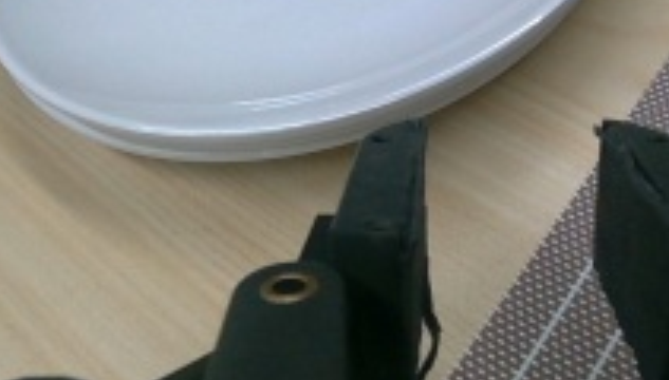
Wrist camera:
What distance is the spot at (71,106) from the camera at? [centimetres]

The camera is 17.6 centimetres from the spot at (71,106).

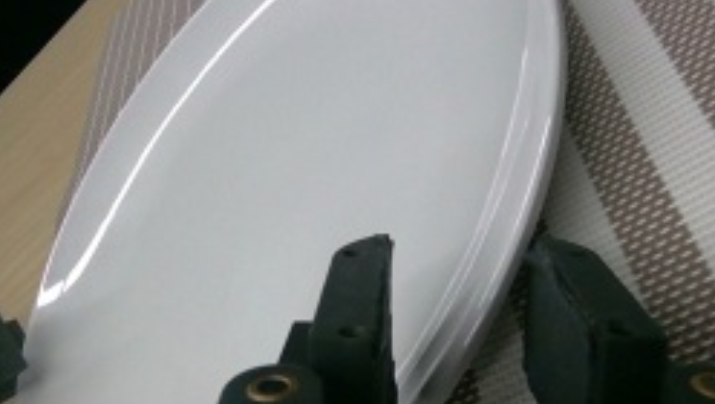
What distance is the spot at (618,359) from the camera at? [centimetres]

The camera is 6.4 centimetres from the spot at (618,359).

